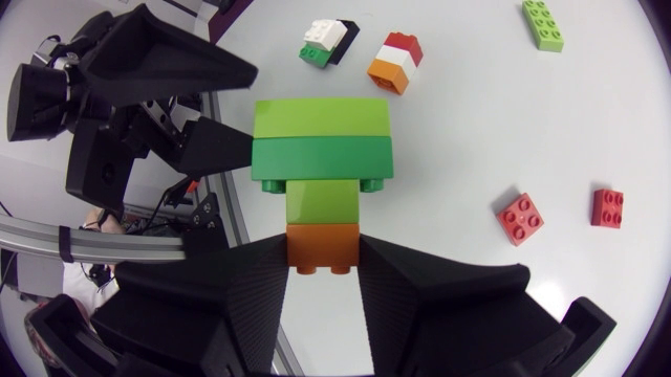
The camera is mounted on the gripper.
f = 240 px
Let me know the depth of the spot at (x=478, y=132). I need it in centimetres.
18.2 cm, roughly.

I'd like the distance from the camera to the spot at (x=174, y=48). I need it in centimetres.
8.3 cm from the camera.

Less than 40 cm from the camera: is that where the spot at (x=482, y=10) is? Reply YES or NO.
YES

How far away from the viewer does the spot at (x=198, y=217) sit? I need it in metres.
That's 0.324 m.

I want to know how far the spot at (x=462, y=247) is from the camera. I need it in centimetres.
17.6 cm from the camera.

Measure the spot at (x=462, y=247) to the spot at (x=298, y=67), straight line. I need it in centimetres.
Looks like 31.0 cm.

